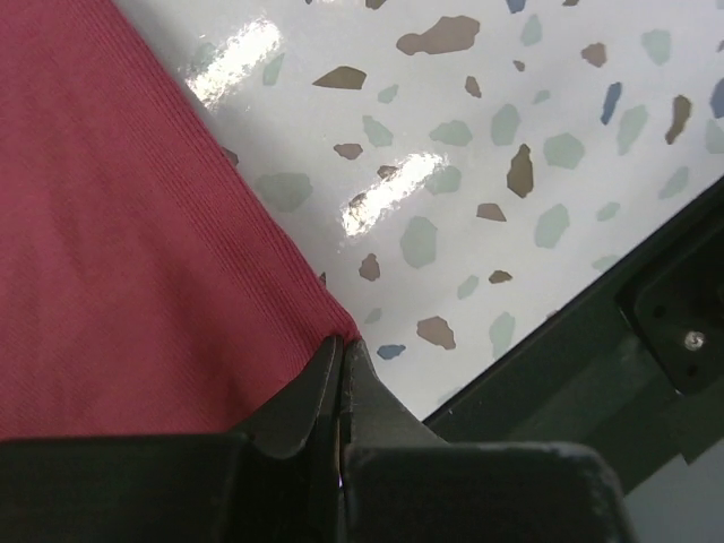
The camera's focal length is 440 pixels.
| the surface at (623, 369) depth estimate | 21 cm. |
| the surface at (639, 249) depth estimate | 20 cm. |
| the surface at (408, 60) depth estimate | 16 cm. |
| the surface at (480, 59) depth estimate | 16 cm. |
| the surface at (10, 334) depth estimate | 15 cm. |
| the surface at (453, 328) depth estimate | 19 cm. |
